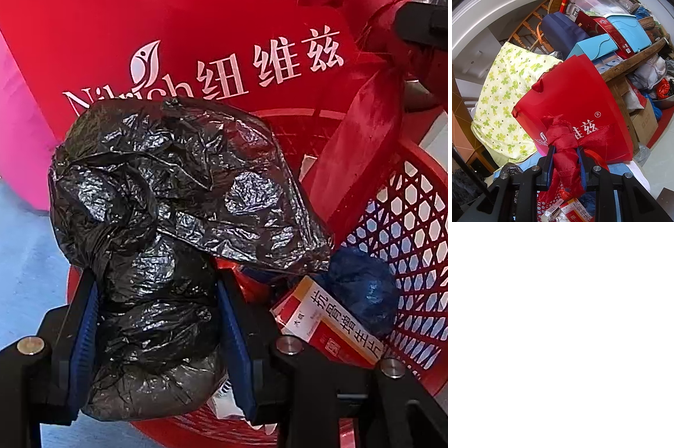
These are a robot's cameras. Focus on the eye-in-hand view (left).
Question: distance from camera to the dark blue crumpled bag at pixel (364, 289) in cm? Roughly is fine.
Answer: roughly 24 cm

Question: Estimate depth: the crumpled black plastic trash bag at pixel (172, 207). [cm] Roughly is fine.
Answer: roughly 10 cm

Question: If you measured straight from the crumpled black plastic trash bag at pixel (172, 207) to the red paper gift bag at pixel (177, 9) with a ruler, what would you get in cm? Roughly is fine.
Answer: roughly 20 cm

Question: Find the distance between the red paper gift bag at pixel (177, 9) and the camera. [cm] Roughly is fine.
Answer: roughly 23 cm

Question: Which is the far one, pixel (362, 46) or pixel (123, 402)?
Answer: pixel (362, 46)

